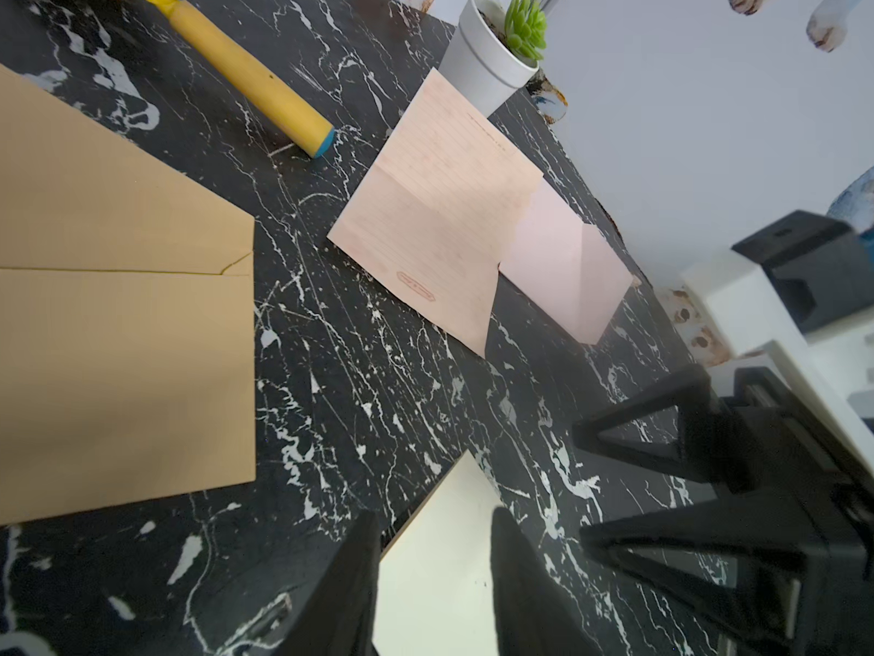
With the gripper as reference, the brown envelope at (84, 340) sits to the left.
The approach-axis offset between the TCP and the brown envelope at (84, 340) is 6.5 centimeters.
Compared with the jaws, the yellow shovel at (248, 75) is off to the left.
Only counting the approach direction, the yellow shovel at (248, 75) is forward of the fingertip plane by 20.0 centimeters.
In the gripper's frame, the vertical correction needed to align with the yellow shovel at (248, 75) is 11.2 centimeters up.
